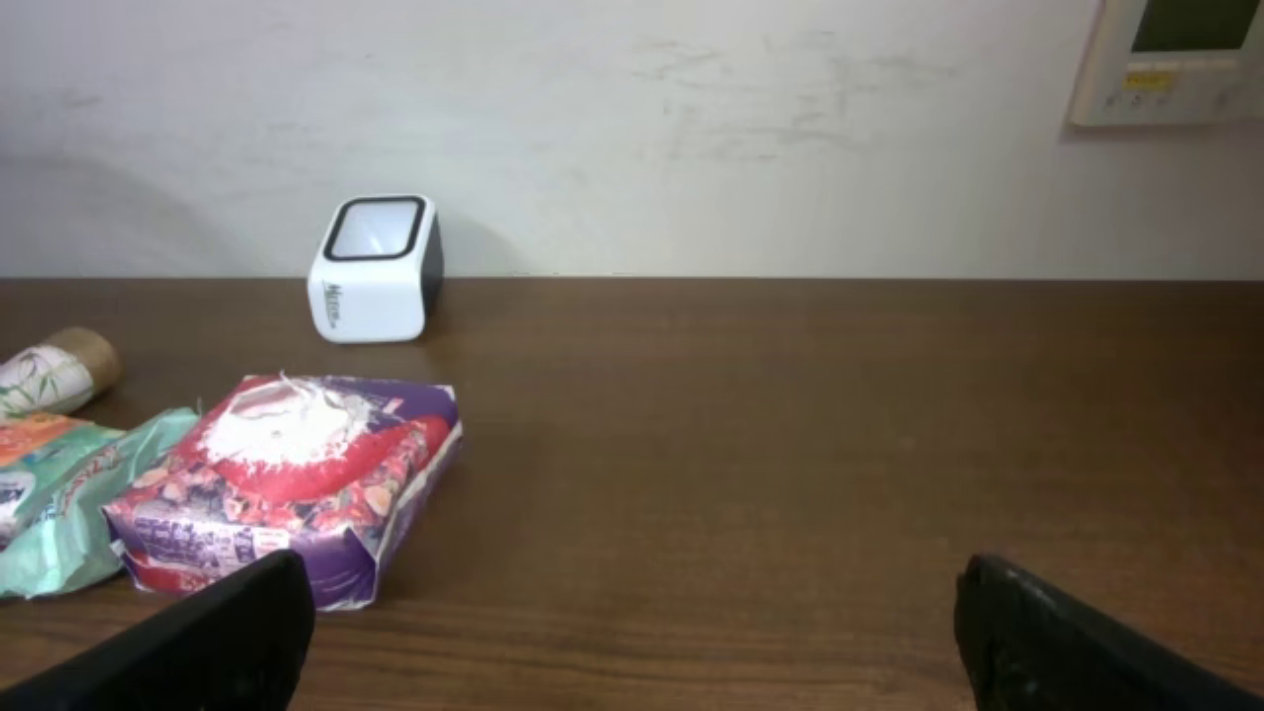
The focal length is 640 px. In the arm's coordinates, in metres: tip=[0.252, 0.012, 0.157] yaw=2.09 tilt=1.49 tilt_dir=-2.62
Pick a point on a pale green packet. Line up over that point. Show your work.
Pale green packet: pixel (60, 555)
Where the gripper would land: below the image
Gap right in the image ≈ -0.257 m
Gap up in the image ≈ 0.134 m
Image right, in the arm's axes = (cos(yaw), sin(yaw)) = (cos(2.09), sin(2.09)) = (-0.496, 0.868)
Image up, in the arm's axes = (-sin(yaw), cos(yaw)) = (-0.868, -0.496)
Move = gap right × image right + gap up × image up = -0.257 × (-0.496, 0.868) + 0.134 × (-0.868, -0.496) = (0.011, -0.290) m
New position = tip + move = (0.252, 0.012) + (0.011, -0.290) = (0.263, -0.278) m
Distance to move = √(0.011² + (-0.290)²) = 0.290 m
Already lined up (within 0.02 m)? 0.290 ≥ 0.02, so no
